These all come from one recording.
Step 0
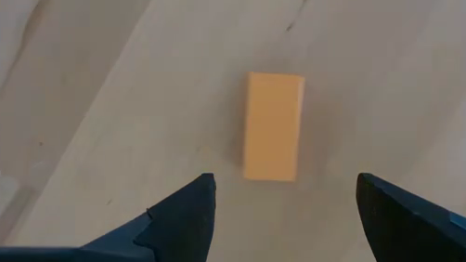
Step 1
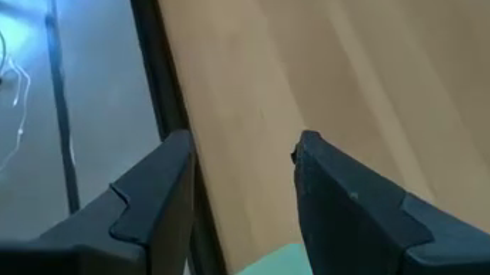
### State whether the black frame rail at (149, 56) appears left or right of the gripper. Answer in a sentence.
Pretty sure it's left.

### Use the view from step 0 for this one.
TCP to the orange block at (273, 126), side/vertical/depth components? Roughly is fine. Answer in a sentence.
The move is 0.00 m to the left, 0.00 m up and 0.07 m forward.

